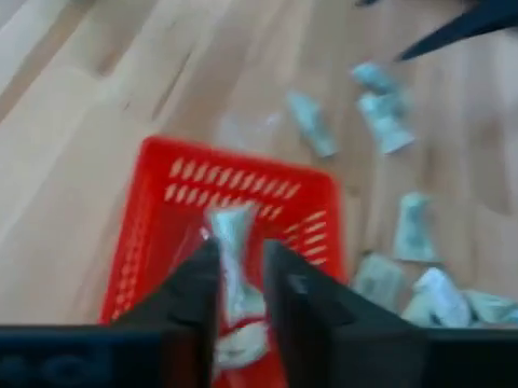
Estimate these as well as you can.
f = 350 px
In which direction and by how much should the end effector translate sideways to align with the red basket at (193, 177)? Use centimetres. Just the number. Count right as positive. -2
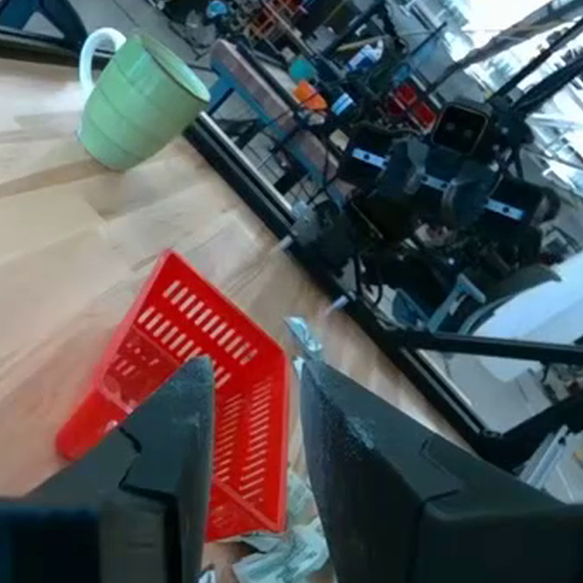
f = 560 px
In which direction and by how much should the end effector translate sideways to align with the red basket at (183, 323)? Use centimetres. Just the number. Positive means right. -3
